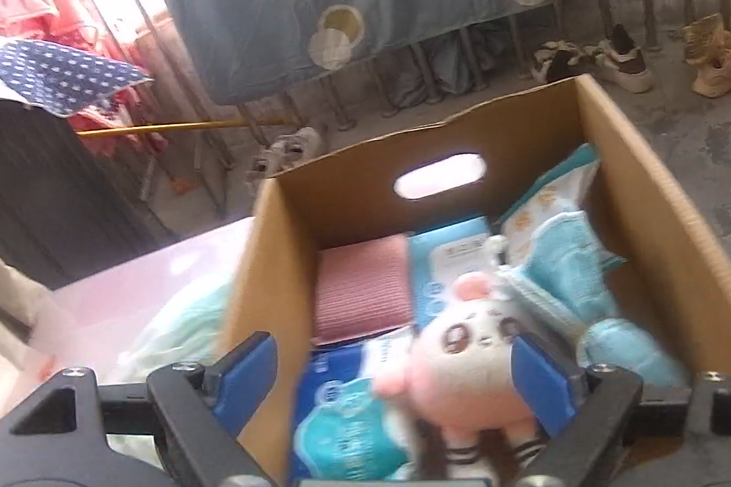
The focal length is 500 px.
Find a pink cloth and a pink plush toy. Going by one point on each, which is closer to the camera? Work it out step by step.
Pink cloth: pixel (364, 285), depth ≈ 41.5 cm
Pink plush toy: pixel (453, 379), depth ≈ 27.7 cm
Comparison: 27.7 < 41.5
Closer: pink plush toy
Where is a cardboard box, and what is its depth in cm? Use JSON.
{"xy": [678, 285], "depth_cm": 26.0}
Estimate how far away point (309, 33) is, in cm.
136.3
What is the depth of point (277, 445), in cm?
30.2
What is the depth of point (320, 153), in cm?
151.9
